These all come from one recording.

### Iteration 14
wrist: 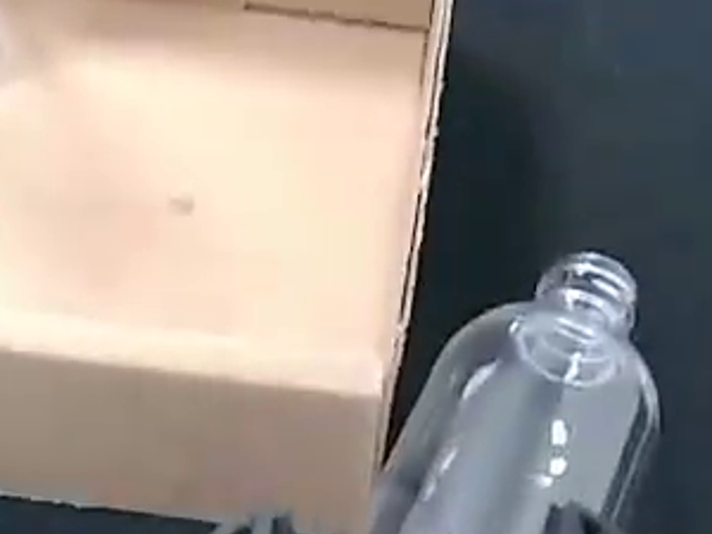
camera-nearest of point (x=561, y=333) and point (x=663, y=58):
Point (x=561, y=333).

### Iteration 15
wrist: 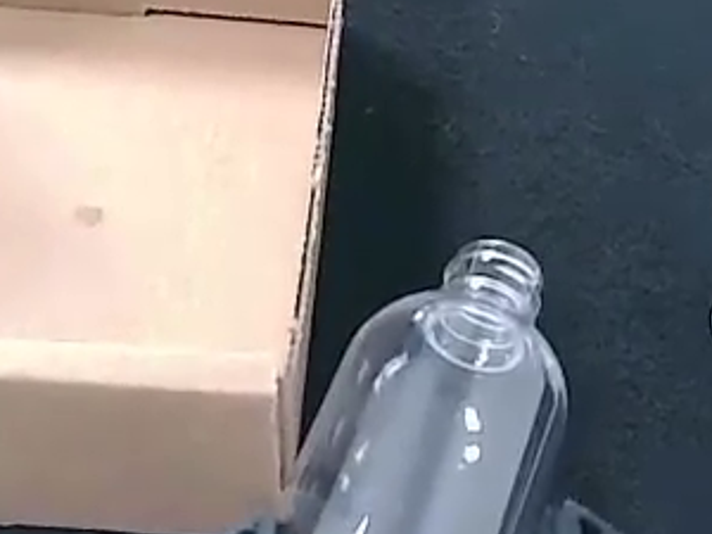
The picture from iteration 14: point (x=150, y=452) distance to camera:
171 millimeters.
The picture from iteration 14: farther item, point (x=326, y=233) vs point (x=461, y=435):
Point (x=326, y=233).
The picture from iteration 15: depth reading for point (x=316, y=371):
223 millimeters.
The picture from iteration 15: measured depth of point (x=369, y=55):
284 millimeters.
